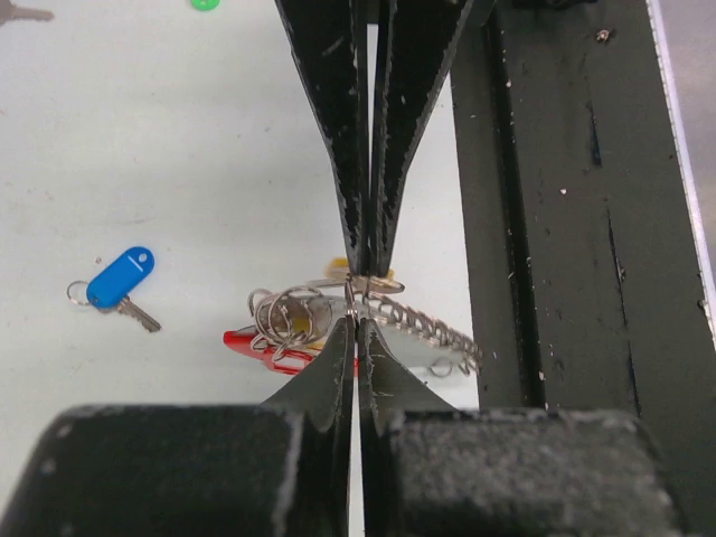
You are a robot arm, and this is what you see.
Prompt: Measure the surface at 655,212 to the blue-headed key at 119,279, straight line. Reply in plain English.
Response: 36.9 centimetres or so.

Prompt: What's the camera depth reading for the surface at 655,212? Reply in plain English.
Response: 30.6 centimetres from the camera.

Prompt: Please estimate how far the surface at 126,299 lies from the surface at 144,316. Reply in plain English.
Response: I get 1.7 centimetres.

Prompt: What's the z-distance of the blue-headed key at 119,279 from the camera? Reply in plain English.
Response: About 28.3 centimetres from the camera.

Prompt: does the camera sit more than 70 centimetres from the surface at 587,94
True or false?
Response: False

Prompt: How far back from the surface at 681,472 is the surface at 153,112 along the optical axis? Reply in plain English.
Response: Around 4.2 centimetres, I think.

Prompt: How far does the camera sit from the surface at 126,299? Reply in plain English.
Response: About 28.4 centimetres.

